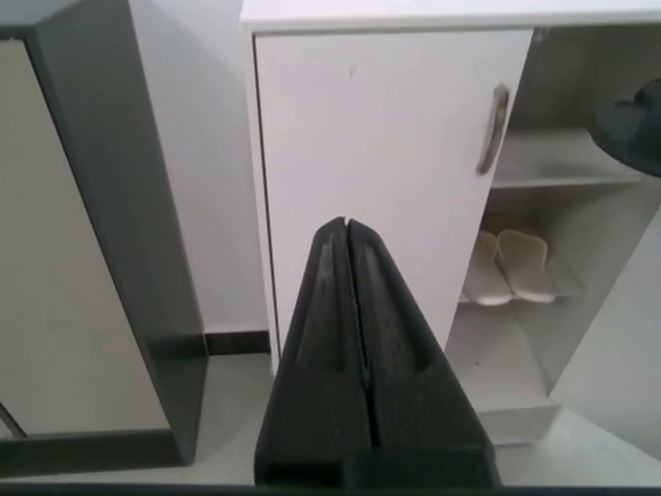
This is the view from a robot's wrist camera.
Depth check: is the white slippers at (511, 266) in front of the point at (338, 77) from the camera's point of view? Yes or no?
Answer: No
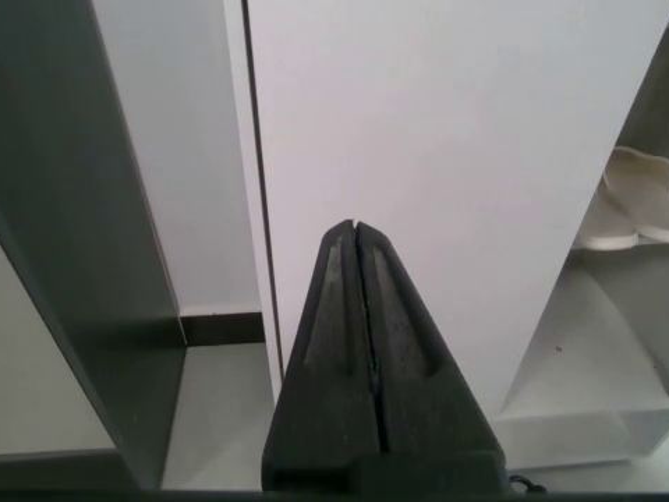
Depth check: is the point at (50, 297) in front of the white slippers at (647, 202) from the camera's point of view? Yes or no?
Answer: Yes
